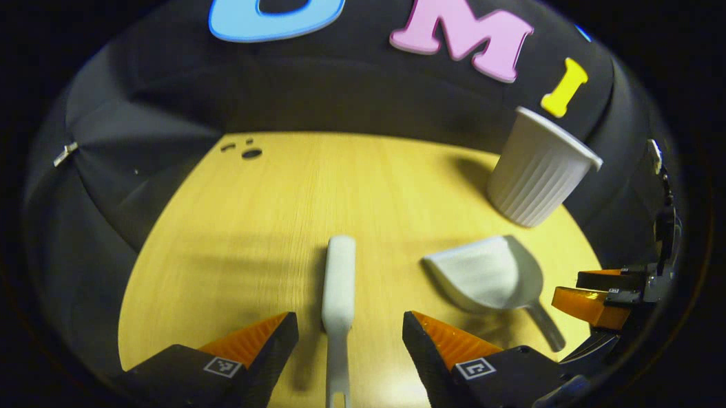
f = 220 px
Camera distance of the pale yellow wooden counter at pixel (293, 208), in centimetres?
37.0 centimetres.

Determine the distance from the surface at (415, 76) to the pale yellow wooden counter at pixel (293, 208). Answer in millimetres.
460 millimetres.

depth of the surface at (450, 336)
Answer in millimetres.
97 millimetres.

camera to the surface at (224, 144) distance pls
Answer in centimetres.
53.8 centimetres.

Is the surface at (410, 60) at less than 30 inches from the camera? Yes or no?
Yes.

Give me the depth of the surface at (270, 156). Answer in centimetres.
49.6 centimetres.

